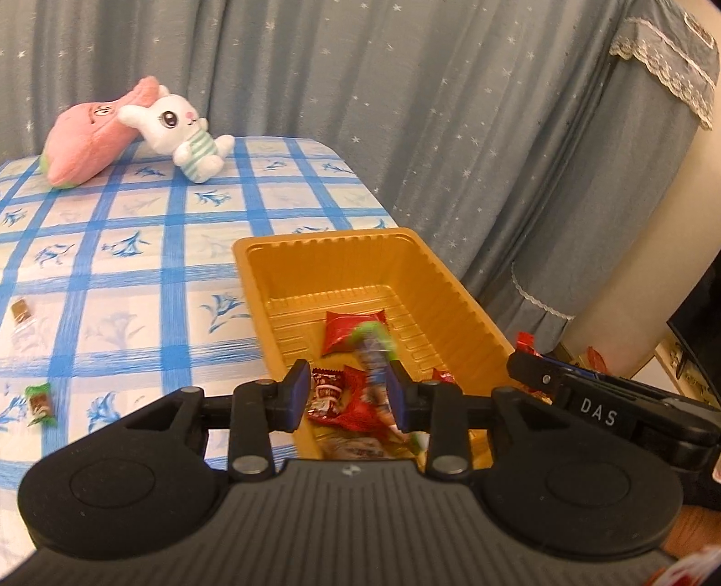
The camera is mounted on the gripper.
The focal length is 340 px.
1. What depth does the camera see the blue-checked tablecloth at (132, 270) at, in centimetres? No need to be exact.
32 centimetres
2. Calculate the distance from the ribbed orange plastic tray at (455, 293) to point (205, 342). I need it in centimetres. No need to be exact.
25 centimetres
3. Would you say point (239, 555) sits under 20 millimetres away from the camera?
no
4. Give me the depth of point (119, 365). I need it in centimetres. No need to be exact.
24 centimetres
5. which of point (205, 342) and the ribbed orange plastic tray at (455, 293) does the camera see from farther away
the ribbed orange plastic tray at (455, 293)
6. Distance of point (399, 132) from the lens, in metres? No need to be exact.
0.82 metres
